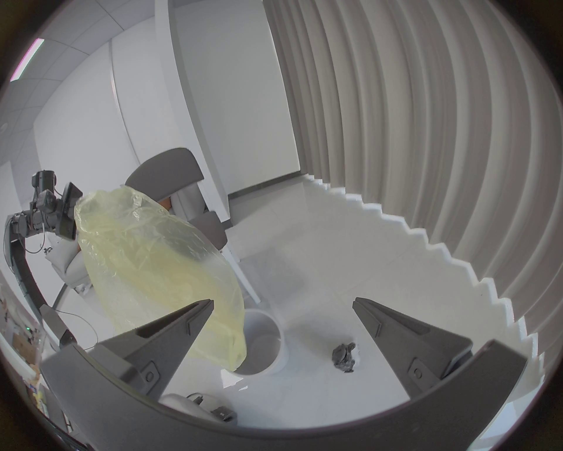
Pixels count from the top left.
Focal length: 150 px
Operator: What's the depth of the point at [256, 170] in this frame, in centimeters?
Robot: 198.5 cm.
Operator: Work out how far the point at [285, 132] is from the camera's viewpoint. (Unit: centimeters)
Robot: 186.7 cm.
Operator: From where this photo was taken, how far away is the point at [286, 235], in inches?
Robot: 46.9 in.
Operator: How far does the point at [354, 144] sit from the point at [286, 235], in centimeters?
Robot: 96.1 cm.
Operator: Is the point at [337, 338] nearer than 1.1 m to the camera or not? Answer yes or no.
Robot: Yes.
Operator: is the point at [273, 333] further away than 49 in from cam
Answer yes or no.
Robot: No.
